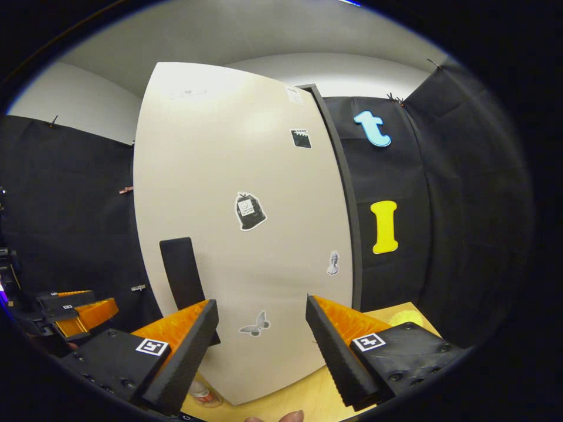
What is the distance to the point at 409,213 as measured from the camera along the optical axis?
87.9cm

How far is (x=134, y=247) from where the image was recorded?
0.757 metres

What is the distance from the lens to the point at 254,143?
0.800 feet

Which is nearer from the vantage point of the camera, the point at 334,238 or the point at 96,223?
the point at 334,238

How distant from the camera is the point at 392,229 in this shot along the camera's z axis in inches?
35.32

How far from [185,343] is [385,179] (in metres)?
1.080

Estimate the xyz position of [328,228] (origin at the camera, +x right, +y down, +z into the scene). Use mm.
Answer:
(82, 35, 319)

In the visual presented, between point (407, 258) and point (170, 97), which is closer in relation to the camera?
point (170, 97)

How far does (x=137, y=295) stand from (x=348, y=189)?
1.153m

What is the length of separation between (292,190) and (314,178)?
0.193ft

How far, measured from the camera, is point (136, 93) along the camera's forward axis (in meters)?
0.971

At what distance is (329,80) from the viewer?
3.288ft

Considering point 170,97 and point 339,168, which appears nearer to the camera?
point 170,97

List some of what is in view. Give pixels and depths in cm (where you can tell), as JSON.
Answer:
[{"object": "dark handle", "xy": [181, 273]}, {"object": "cabinet door", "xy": [243, 234], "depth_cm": 21.9}]

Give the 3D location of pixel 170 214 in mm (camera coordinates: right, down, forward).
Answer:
(-111, 3, 166)

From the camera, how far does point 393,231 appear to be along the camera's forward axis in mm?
897

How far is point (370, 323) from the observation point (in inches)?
3.41

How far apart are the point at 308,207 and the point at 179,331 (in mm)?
254
